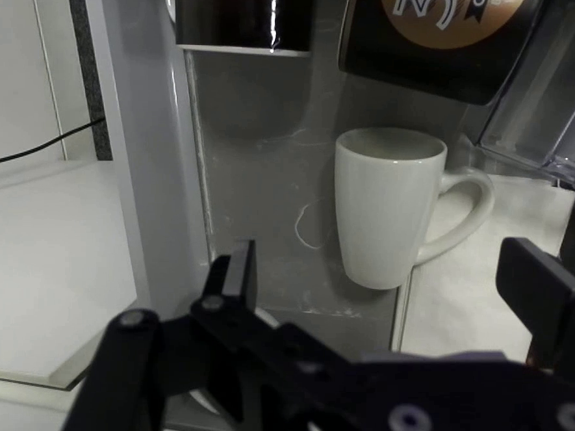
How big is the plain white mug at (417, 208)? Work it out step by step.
Real span ~ 10.2 cm
Endpoints: (336, 208), (492, 208)
Span in the image = 492 - 336 = 156 px
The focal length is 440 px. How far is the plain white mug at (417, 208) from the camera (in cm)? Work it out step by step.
Depth = focal length * real span / span in the image = 440 * 10.2 / 156 = 28.8 cm
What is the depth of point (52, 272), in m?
0.470
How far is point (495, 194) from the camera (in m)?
0.299
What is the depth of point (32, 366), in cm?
31.8
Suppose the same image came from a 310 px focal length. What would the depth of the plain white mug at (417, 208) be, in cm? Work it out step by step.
Depth = focal length * real span / span in the image = 310 * 10.2 / 156 = 20.3 cm
